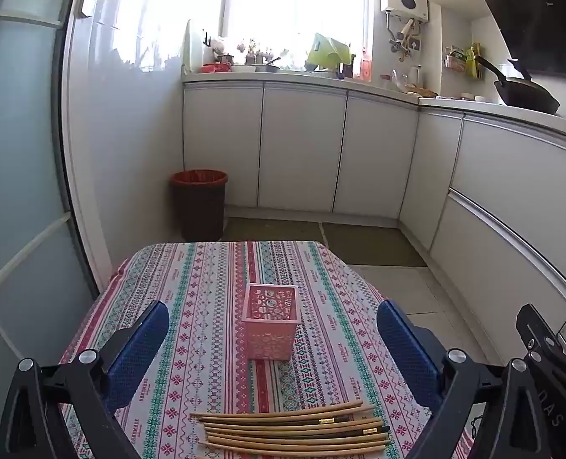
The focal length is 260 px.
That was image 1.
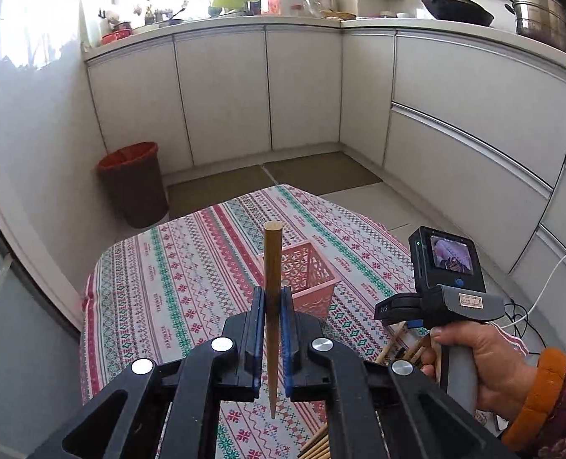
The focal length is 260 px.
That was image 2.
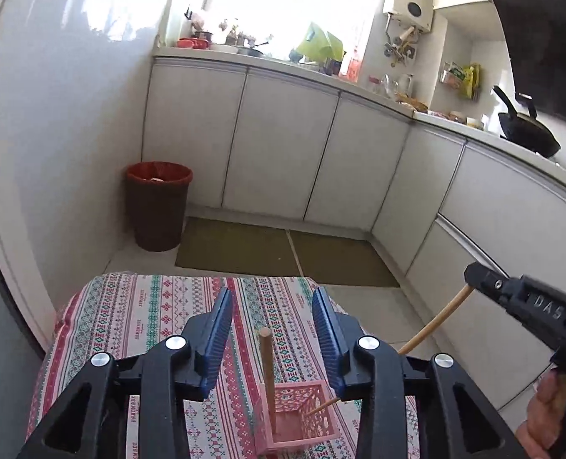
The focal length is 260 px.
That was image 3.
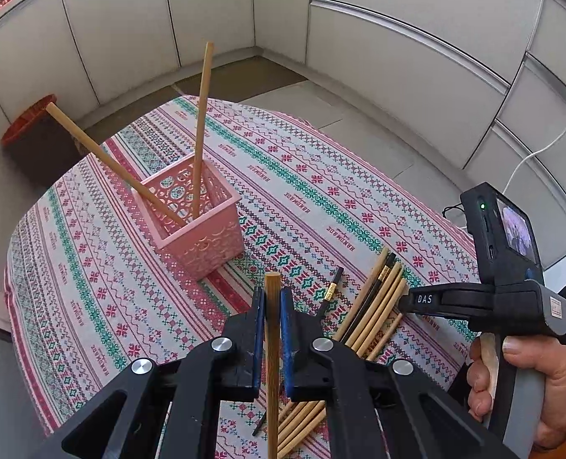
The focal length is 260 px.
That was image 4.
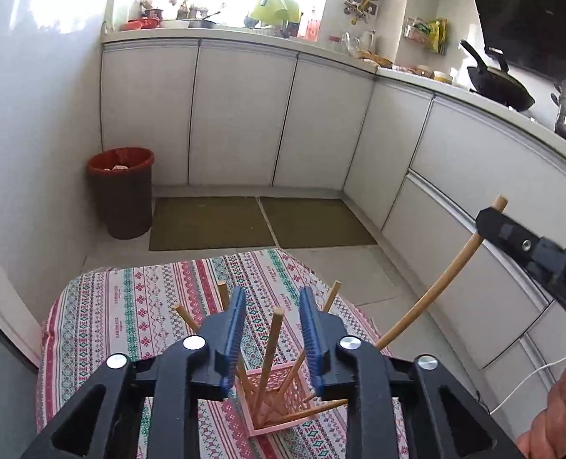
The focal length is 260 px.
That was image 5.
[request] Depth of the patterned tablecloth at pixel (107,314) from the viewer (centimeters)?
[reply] 35.1cm.
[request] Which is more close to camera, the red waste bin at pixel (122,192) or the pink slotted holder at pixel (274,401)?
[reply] The pink slotted holder.
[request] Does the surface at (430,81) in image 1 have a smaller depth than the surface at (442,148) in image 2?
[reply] No.
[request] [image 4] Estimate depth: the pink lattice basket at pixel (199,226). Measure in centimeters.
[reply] 19.3cm.
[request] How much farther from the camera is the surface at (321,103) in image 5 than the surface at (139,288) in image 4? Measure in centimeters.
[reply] 78.8cm.
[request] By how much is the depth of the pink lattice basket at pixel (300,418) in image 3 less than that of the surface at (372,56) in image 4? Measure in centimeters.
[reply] 36.1cm.
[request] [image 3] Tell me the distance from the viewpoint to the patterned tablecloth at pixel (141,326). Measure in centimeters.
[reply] 35.7cm.
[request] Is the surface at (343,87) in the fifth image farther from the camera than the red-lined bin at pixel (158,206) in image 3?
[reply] Yes.
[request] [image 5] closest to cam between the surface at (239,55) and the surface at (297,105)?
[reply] The surface at (239,55).
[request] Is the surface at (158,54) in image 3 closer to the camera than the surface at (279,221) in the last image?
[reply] Yes.
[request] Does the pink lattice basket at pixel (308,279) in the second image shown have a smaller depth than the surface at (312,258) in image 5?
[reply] Yes.
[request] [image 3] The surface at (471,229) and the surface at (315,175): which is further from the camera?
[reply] The surface at (315,175).
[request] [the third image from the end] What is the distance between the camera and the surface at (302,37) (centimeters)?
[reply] 109.4cm.
